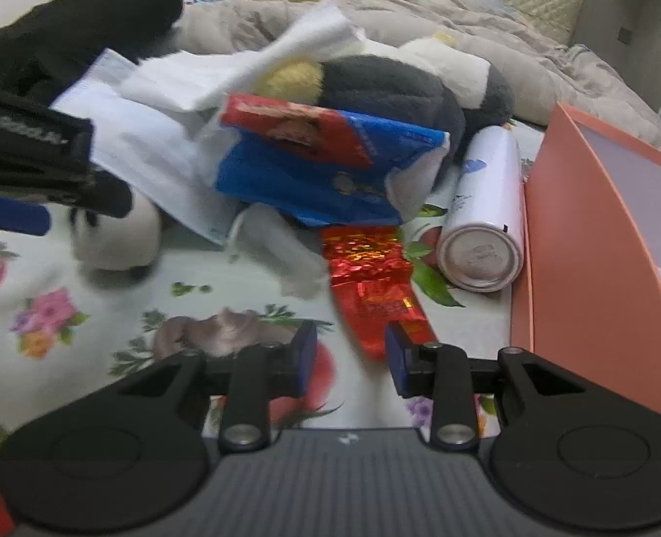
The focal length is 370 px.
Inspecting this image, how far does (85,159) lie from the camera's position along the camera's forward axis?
0.098m

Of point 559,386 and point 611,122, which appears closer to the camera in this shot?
point 559,386

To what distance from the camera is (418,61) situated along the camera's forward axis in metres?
0.287

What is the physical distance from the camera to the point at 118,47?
409mm

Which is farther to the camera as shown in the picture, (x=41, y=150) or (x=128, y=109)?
(x=128, y=109)

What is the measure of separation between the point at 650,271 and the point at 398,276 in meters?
0.158

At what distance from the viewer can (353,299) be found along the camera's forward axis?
215 mm

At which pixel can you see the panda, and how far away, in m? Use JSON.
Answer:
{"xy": [118, 237], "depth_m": 0.186}

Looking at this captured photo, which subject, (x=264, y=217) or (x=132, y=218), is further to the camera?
(x=264, y=217)

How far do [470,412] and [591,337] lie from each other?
0.286 ft

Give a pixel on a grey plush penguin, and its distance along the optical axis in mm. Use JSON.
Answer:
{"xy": [394, 86], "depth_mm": 240}

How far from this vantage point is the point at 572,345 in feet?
0.428

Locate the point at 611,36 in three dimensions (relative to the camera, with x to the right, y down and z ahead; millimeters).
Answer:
(1475, -1202, 1187)

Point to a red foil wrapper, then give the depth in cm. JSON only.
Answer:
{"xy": [374, 282], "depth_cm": 22.5}

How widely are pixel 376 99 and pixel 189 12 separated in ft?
1.837

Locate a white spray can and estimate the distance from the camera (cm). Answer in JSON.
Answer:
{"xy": [486, 213], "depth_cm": 21.5}

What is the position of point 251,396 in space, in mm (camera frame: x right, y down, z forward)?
(-18, 29, 78)

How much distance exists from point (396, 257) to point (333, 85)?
4.82 inches

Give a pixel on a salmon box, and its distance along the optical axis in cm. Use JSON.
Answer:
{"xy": [590, 233], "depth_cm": 14.1}

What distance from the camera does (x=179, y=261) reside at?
0.231m

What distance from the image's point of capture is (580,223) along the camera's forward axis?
6.13 inches

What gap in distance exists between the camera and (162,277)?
0.219 m
